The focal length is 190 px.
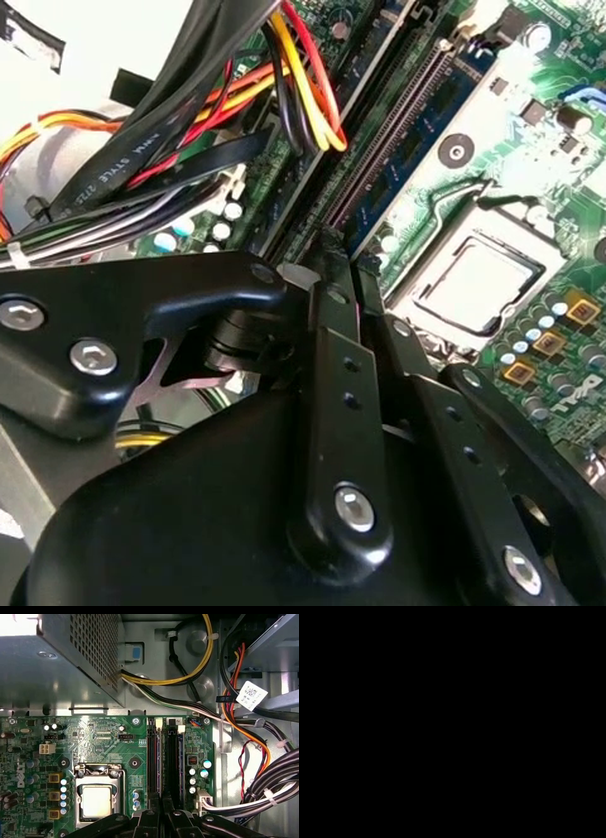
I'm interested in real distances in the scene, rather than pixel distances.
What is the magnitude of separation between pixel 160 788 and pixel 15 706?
0.167 metres

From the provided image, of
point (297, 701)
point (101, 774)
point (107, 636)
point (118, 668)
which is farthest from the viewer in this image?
point (101, 774)

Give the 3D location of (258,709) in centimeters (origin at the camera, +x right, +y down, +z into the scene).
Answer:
(7.0, -1.2, 11.7)

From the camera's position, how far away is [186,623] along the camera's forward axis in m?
0.203

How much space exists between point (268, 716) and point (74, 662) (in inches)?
4.60

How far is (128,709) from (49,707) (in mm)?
84

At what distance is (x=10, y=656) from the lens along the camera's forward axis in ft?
0.221

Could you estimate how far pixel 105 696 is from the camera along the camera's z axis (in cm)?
13.9

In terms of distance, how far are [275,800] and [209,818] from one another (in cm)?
5.2

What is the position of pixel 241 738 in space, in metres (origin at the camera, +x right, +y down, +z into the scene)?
(0.100, 0.011, 0.199)

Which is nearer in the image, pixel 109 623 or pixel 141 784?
pixel 109 623

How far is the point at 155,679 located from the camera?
204 mm

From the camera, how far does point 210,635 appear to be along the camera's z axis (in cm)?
15.0

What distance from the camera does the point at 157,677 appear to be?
0.668 feet

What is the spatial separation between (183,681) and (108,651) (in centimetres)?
7.3

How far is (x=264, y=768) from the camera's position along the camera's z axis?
18.1 centimetres

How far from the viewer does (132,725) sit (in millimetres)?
192

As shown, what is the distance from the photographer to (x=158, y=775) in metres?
0.177

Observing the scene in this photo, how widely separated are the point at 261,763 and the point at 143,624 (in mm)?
195

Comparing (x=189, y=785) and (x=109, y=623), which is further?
(x=189, y=785)

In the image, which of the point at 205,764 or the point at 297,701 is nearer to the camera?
the point at 297,701

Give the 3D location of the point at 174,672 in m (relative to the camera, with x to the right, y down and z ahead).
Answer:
(0.028, -0.061, 0.203)

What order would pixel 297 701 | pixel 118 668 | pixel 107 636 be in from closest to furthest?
pixel 297 701 → pixel 107 636 → pixel 118 668
